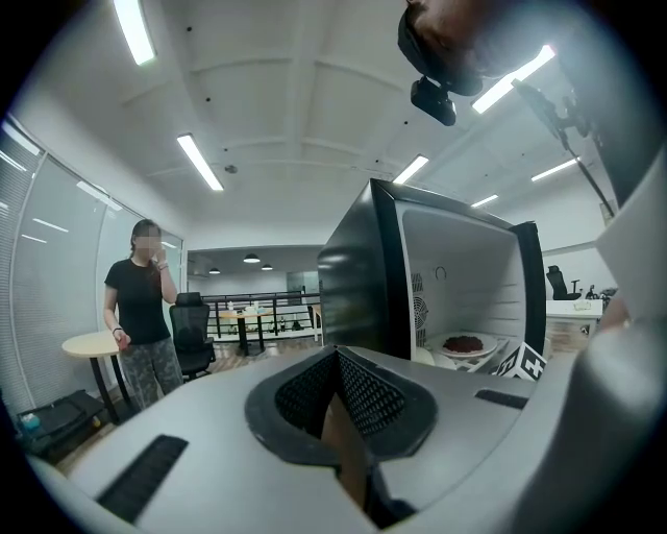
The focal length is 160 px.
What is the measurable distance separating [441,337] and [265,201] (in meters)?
3.97

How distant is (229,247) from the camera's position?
10.349 ft

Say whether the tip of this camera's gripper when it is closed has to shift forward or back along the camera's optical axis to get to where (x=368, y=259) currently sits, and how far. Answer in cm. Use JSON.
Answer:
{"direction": "forward", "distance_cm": 3.9}

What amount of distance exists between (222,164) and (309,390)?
12.753 ft

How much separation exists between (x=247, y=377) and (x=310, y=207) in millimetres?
3930

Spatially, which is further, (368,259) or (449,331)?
(449,331)

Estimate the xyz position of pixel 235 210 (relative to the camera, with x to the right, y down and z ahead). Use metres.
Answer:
(-2.274, -1.354, 3.209)

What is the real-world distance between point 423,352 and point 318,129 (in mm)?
3201

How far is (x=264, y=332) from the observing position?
134.17 inches

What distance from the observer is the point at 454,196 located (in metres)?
3.58

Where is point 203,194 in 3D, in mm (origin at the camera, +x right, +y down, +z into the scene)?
(-3007, -1723, 2872)

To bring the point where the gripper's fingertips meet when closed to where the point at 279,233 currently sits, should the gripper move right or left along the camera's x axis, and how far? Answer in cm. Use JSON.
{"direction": "left", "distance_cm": 122.4}

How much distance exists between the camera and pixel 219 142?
199.0 cm

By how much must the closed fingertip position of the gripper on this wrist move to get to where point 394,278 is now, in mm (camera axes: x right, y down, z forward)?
(43, -44, 15)

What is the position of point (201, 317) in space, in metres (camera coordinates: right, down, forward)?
(-1.581, 0.597, 1.534)

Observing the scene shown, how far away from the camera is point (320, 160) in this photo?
113.89 inches

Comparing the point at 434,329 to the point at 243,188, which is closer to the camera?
the point at 434,329

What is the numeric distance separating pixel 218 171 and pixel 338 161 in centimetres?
258.8

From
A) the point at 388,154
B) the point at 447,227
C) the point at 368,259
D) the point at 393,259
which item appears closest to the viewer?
the point at 393,259

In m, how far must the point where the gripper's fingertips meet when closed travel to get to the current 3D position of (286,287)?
4.88

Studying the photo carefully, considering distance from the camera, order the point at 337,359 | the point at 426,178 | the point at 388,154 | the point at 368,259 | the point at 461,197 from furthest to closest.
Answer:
the point at 461,197
the point at 426,178
the point at 388,154
the point at 368,259
the point at 337,359

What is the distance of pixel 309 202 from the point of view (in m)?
3.64

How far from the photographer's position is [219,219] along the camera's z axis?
310.4cm

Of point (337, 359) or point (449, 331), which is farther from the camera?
point (449, 331)

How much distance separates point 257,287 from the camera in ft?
14.88

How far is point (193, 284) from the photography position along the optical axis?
3.95 m

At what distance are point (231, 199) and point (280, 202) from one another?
1.19m
